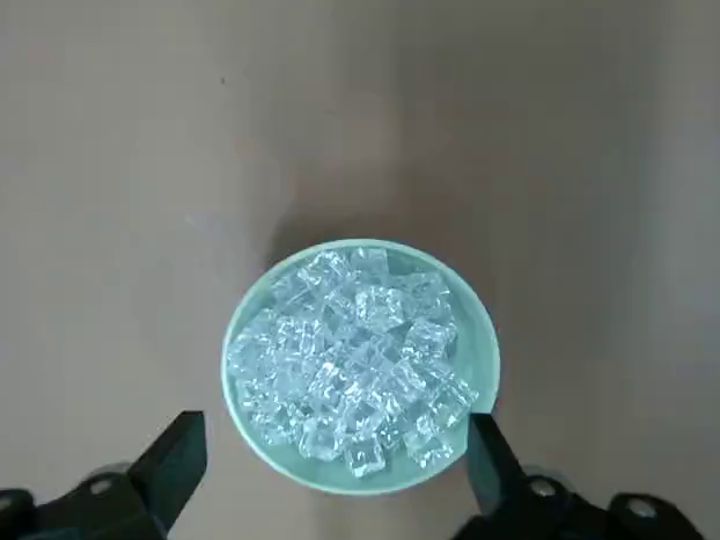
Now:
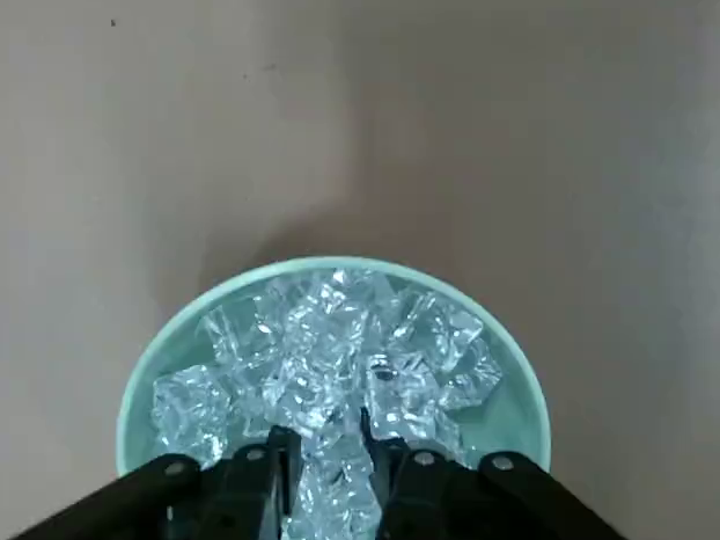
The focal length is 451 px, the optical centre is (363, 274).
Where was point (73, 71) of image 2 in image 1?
[192, 115]
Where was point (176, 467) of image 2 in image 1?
on the gripper
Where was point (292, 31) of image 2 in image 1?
[339, 93]
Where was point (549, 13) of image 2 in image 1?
[511, 86]
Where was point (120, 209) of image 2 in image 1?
[216, 207]
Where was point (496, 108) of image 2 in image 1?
[474, 147]
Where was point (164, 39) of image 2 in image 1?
[254, 96]
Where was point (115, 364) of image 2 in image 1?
[202, 317]
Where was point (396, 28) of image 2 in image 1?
[408, 93]
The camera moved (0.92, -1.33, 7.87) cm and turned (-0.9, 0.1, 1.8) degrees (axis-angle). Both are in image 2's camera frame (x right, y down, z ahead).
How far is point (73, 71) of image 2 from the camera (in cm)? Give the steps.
Match in image 1: (192, 115)
Lens distortion: small
Without the rotation = (192, 115) rotated by (0.9, -0.1, -1.8) degrees = (185, 112)
Shift in x = 185 − 73 = 112 px
Pixels from centre = 185 − 363 = -178 px
Depth = (focal length × move right − pixels from centre × move ahead) / shift = (451 × 0.92 − (-178) × 7.87) / 112 = (414.92 − (-1400.86)) / 112 = 1815.78 / 112 = 16.2 cm
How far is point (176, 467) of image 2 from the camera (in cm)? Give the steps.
Match in image 1: it moves with the camera, so can't triangulate
Depth ≈ 10.3 cm
